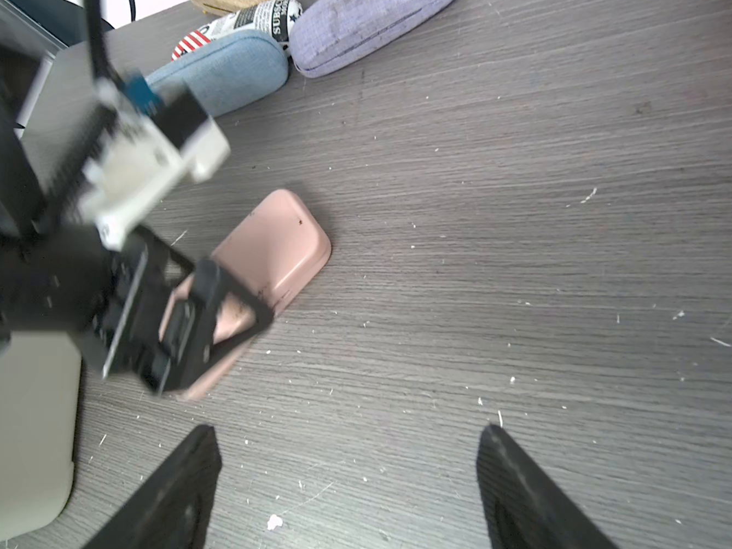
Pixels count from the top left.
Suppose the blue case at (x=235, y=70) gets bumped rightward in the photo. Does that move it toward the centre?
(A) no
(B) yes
B
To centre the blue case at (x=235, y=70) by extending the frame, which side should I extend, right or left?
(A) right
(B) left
B
